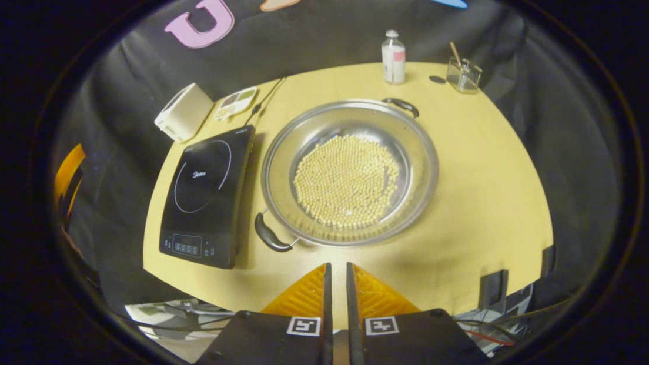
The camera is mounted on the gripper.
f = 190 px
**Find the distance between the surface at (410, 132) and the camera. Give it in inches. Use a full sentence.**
The camera is separated from the surface at (410, 132) by 11.1 inches.

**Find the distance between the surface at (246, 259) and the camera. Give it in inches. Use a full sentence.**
The camera is separated from the surface at (246, 259) by 12.1 inches.

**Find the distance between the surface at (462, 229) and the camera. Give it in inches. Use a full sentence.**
The camera is separated from the surface at (462, 229) by 9.4 inches.

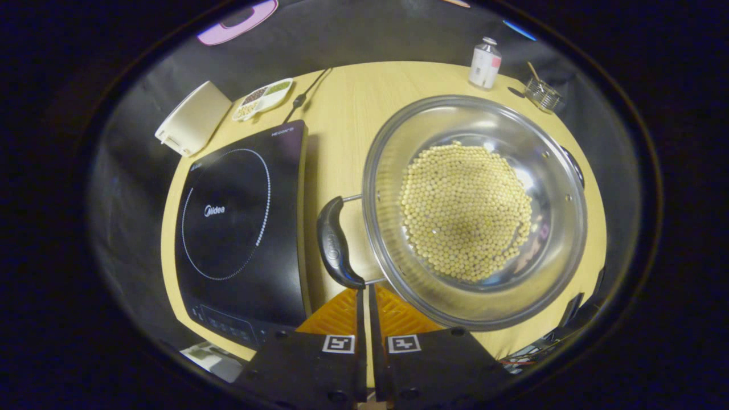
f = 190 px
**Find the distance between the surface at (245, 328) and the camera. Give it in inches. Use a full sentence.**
The camera is separated from the surface at (245, 328) by 5.4 inches.

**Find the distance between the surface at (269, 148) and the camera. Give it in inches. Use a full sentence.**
The camera is separated from the surface at (269, 148) by 7.9 inches.

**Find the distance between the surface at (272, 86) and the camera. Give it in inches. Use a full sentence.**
The camera is separated from the surface at (272, 86) by 13.0 inches.

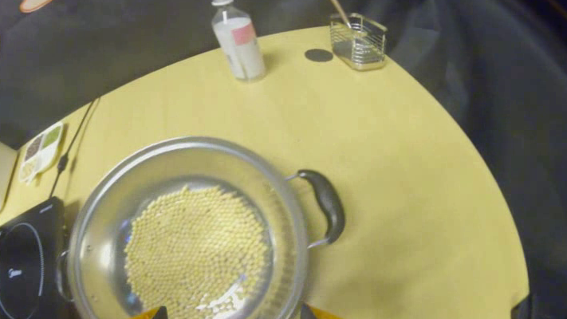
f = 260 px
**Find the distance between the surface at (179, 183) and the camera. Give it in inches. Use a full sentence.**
The camera is separated from the surface at (179, 183) by 12.2 inches.

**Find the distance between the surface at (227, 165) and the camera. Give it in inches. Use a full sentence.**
The camera is separated from the surface at (227, 165) by 10.7 inches.

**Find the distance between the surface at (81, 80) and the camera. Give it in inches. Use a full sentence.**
The camera is separated from the surface at (81, 80) by 15.9 inches.

